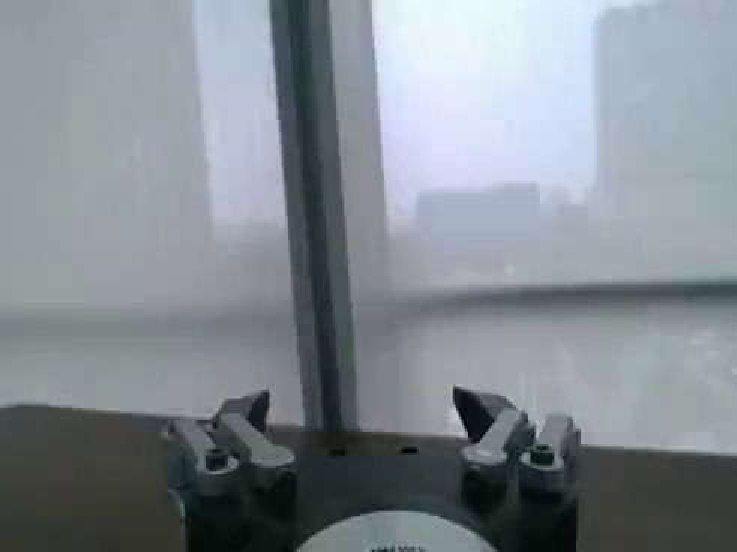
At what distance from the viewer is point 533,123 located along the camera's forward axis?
0.372m

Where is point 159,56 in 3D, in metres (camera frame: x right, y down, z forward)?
(-0.195, -0.205, 0.445)

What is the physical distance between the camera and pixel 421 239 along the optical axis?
1.333 feet

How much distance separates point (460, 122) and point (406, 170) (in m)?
0.055

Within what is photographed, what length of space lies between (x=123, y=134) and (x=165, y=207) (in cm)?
8.5

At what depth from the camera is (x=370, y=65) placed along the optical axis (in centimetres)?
39.3

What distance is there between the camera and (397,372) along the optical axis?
0.428 m

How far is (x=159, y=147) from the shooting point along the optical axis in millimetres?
460

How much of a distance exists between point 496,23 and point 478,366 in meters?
0.265

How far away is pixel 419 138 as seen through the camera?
39.4 centimetres

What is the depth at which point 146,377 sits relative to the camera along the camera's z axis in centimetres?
51.0

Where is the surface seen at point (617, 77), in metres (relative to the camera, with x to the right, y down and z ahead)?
(0.175, -0.140, 0.355)

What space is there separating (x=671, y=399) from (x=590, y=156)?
189mm

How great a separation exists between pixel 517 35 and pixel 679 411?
30.2cm

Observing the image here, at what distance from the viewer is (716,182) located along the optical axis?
0.346 m

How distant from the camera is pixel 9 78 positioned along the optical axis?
0.499 m

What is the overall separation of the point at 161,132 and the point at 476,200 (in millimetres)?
300

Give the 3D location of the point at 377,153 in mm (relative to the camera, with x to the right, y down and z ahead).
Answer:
(7, -100, 405)
